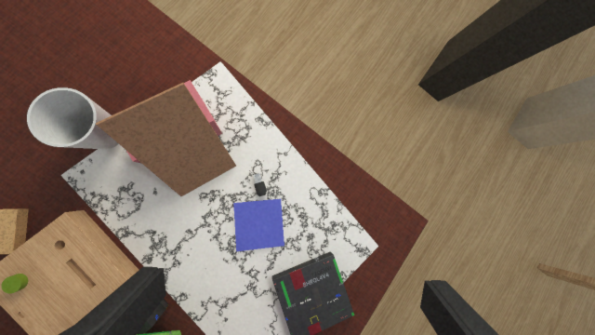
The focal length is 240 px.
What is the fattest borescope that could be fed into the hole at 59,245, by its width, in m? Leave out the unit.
0.013

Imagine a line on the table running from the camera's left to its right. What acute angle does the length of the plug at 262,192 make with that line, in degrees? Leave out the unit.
74

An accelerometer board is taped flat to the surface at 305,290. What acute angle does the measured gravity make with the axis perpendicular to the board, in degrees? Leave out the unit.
0

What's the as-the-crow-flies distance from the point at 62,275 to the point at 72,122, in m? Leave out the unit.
0.213

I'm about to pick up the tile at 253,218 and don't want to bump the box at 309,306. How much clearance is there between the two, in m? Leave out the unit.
0.039

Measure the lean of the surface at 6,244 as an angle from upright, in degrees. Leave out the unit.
90

